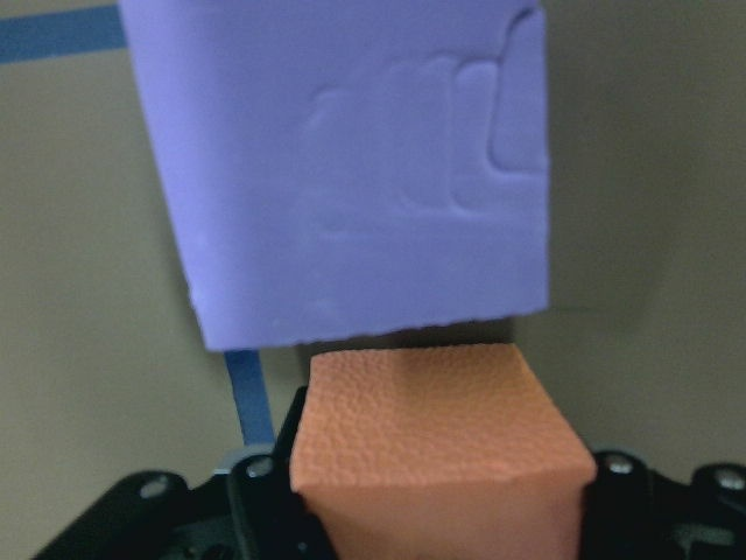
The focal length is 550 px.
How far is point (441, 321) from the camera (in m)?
0.09
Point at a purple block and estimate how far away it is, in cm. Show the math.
Pixel: (351, 146)
Opposite edges: (161, 175), (547, 167)
Apparent size = sqrt((547 - 161)^2 + (175 - 167)^2) = 386 px
Real size: about 5.9 cm
Distance from the camera = focal length * real size / apparent size = 550 * 5.9 / 386 = 8.4 cm
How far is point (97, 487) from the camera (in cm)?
17.4
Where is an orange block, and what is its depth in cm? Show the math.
Pixel: (436, 454)
Opposite edges: (293, 452), (588, 452)
Apparent size = 588 - 293 = 295 px
Real size: about 5.9 cm
Distance from the camera = focal length * real size / apparent size = 550 * 5.9 / 295 = 11.0 cm
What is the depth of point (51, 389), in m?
0.16
